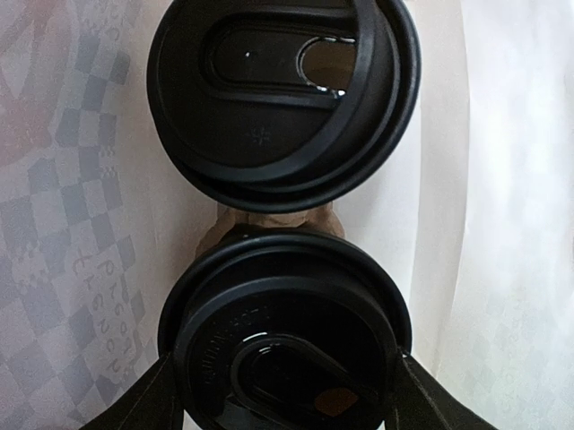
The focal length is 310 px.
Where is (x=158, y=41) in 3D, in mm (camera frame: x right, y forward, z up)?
(-37, 79, 52)

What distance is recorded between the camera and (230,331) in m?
0.082

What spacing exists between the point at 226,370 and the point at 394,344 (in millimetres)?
50

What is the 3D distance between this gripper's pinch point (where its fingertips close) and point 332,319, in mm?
29

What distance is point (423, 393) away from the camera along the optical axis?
6.1 cm

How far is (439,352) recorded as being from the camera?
0.555 feet

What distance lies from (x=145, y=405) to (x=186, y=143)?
7.0 cm

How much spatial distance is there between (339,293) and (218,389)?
4.8cm

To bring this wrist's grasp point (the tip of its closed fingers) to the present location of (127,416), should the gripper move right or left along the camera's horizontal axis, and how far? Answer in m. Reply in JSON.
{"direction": "left", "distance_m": 0.036}

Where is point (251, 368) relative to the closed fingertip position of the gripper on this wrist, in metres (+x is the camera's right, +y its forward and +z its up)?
(-0.009, -0.010, 0.005)

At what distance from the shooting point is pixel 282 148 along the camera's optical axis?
0.075m

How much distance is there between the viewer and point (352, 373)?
0.082 m

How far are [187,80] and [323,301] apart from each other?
0.072 m

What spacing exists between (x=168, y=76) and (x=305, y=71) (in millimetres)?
40

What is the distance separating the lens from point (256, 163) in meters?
0.077

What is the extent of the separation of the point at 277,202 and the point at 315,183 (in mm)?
13

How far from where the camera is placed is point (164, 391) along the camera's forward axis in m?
0.070

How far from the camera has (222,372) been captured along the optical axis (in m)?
0.083

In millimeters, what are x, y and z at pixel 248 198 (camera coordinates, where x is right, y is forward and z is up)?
(-9, 90, 4)

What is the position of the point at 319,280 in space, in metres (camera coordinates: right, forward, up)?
(0.011, 0.080, -0.018)

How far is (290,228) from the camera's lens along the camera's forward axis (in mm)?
95
